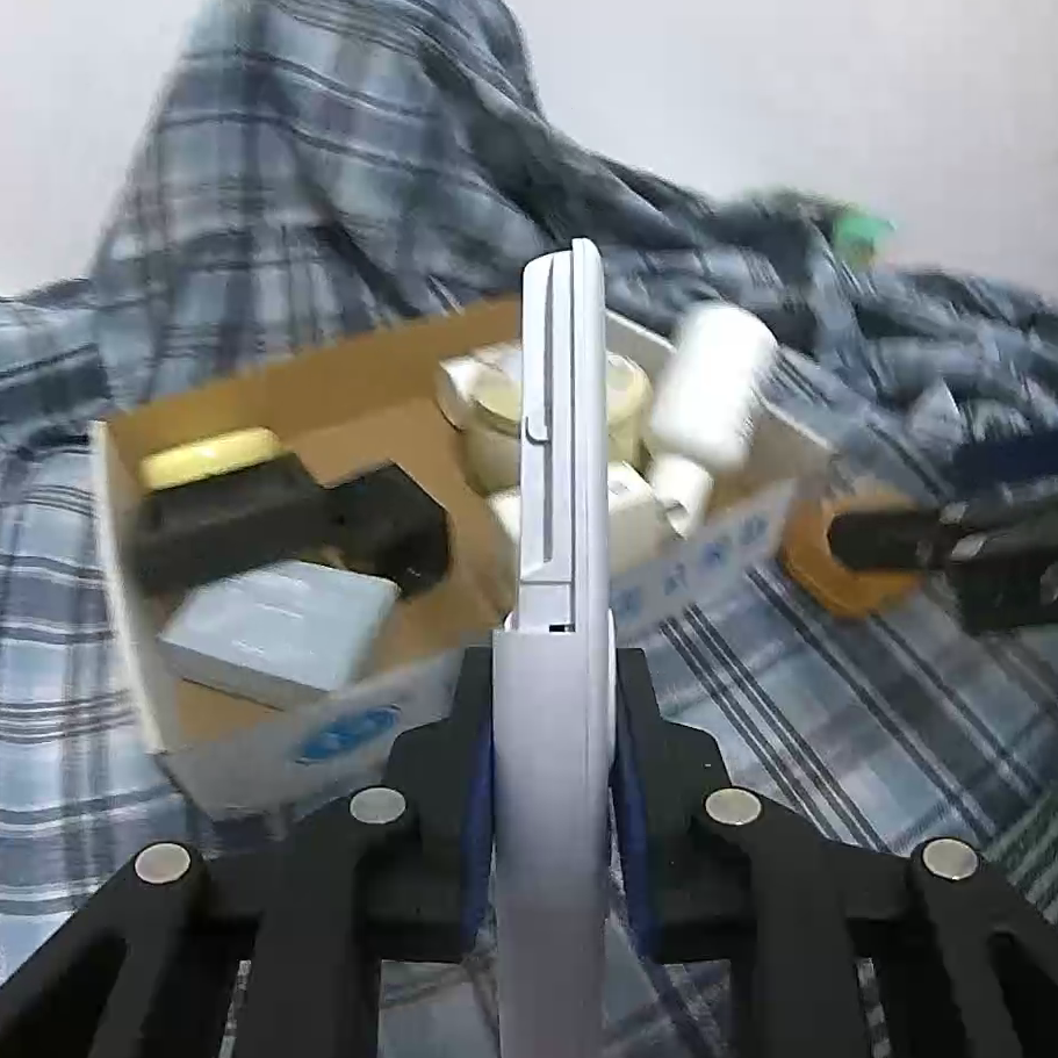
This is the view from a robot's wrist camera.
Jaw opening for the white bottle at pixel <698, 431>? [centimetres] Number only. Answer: 3.7
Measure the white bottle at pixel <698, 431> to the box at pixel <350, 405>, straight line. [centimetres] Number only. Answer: 16.5
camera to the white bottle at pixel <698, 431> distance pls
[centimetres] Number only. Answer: 24.4
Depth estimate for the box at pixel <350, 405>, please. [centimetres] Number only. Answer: 32.2
